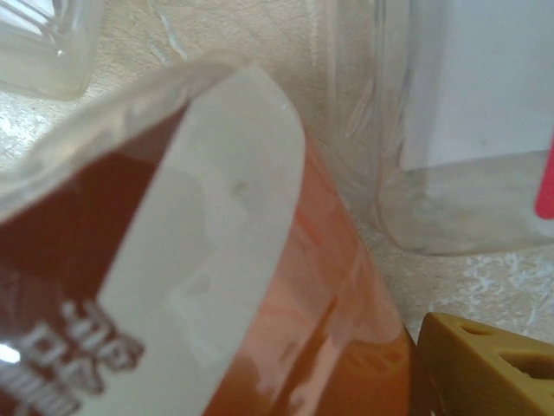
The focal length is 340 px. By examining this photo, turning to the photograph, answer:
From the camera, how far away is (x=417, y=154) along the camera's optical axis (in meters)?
0.084

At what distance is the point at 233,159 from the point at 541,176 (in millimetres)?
79

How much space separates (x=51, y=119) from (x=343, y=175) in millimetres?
71

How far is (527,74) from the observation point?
0.080m

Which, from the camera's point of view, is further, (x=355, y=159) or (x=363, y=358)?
(x=355, y=159)

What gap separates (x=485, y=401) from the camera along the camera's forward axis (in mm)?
65

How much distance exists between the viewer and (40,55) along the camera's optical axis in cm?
7.4

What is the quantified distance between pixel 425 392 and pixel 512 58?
78mm

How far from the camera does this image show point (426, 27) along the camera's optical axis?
3.02 inches

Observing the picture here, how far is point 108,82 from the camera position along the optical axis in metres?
0.076

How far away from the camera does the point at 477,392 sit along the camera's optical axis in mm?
67

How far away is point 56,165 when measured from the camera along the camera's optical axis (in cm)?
7.5

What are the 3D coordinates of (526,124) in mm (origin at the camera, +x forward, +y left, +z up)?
(84, -62, 20)

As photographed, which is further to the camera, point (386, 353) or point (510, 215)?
point (510, 215)

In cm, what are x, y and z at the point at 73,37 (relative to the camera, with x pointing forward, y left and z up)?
(7.4, 4.4, 3.7)

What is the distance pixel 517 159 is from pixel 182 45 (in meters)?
0.086

